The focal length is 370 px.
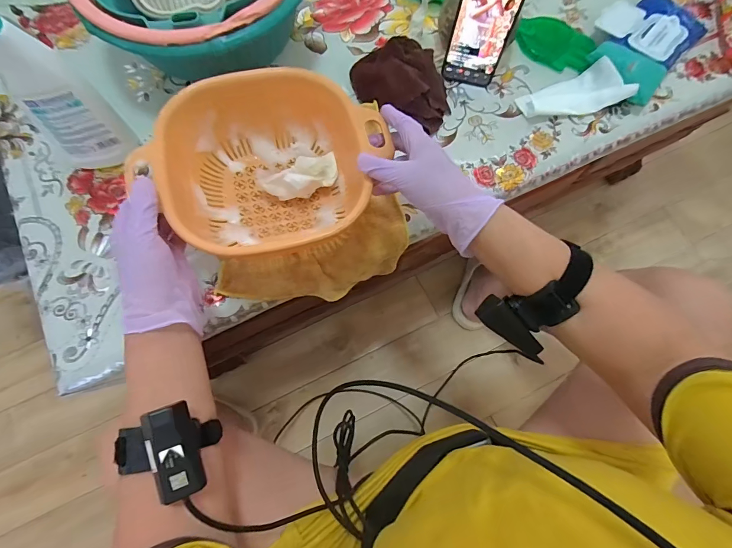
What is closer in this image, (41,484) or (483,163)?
(483,163)

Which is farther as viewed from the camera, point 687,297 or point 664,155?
point 664,155

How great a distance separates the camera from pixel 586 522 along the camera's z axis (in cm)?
23.0

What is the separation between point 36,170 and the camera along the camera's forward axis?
0.513 meters

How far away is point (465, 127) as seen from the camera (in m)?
0.539

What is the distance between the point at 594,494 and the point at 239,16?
1.846 feet

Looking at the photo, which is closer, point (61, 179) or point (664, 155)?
point (61, 179)

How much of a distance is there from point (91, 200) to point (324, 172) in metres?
0.317

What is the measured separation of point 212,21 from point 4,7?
0.433 meters

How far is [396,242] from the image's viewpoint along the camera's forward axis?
0.507m

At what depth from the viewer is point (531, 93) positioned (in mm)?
558

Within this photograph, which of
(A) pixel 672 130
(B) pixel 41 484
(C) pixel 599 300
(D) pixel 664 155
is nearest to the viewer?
(C) pixel 599 300

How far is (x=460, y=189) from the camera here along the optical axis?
35.2cm

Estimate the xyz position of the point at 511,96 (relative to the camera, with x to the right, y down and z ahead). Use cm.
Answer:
(21.8, -26.5, 55.5)

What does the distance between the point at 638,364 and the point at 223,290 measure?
0.442 metres

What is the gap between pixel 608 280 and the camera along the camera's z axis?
330mm

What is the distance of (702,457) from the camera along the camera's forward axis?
249 mm

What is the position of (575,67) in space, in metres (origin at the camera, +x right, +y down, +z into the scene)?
(0.318, -0.315, 0.565)

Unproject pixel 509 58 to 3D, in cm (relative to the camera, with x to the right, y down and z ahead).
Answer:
(22.0, -33.1, 57.1)

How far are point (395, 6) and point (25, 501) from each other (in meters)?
1.263

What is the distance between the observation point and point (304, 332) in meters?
0.892

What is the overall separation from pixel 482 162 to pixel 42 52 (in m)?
0.518

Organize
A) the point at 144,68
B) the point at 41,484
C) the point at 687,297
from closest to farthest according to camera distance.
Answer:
the point at 687,297 → the point at 144,68 → the point at 41,484
